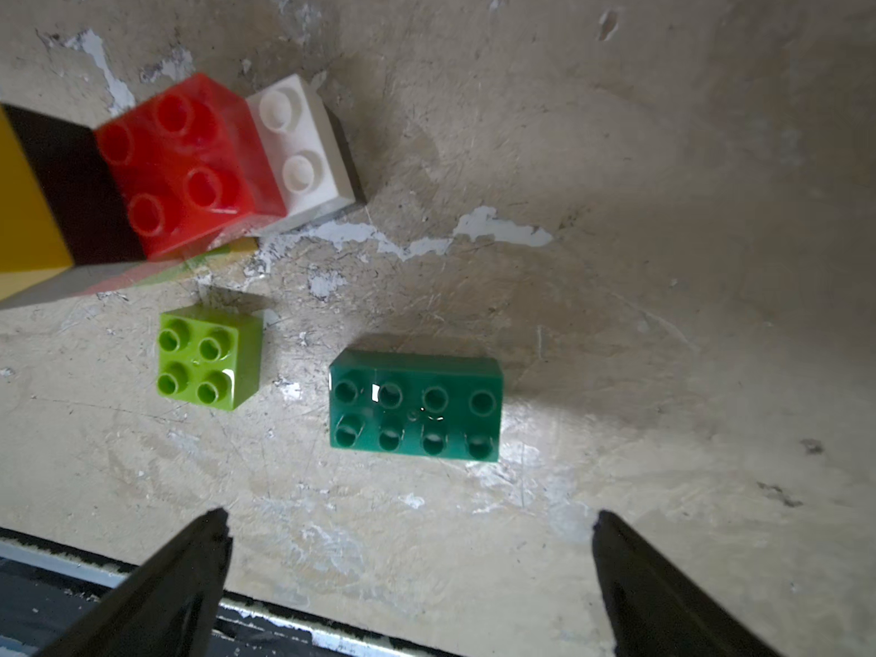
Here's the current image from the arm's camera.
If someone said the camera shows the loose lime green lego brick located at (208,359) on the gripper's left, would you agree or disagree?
agree
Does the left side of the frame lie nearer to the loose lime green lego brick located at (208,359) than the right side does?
yes
